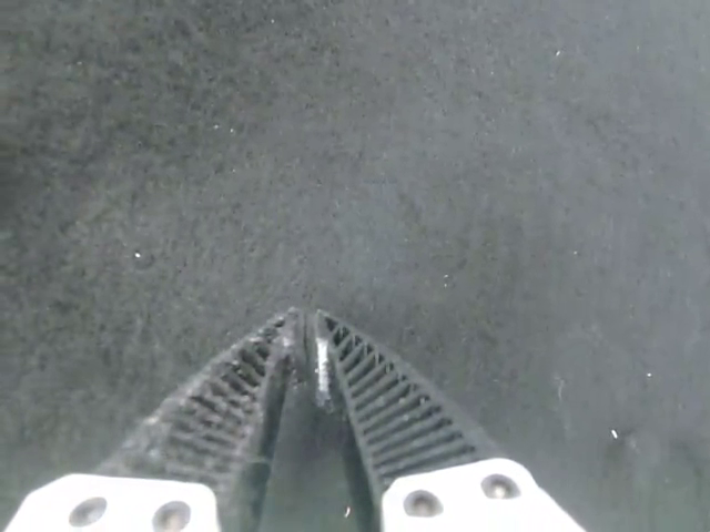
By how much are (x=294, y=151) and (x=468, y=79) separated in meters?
0.08

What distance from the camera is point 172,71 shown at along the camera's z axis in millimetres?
162

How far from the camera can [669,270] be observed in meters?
0.21

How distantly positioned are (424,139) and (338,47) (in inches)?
1.79

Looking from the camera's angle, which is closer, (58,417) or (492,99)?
(58,417)

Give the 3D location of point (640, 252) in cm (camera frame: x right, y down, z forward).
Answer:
(12.2, -0.3, 21.2)

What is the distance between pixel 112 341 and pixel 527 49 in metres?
0.19

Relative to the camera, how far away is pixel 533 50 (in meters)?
0.21

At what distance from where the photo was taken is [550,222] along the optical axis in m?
0.20

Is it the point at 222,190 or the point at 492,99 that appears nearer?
the point at 222,190

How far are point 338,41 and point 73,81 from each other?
0.291 ft

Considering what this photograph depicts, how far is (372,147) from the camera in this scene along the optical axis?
18.0cm

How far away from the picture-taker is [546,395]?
0.607 feet

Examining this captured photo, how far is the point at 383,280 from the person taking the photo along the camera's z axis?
0.565 feet

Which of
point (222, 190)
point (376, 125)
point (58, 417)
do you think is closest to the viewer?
point (58, 417)

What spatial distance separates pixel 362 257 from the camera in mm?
171

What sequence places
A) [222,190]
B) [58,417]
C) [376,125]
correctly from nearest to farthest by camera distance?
1. [58,417]
2. [222,190]
3. [376,125]

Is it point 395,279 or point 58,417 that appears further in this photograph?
point 395,279

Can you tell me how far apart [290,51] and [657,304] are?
177 mm

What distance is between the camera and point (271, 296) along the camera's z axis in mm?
159

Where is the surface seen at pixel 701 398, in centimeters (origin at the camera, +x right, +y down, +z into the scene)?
(14.6, 5.8, 20.9)

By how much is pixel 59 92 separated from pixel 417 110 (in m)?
0.12

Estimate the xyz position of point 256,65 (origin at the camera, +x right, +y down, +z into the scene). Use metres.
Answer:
(-0.031, -0.065, 0.172)
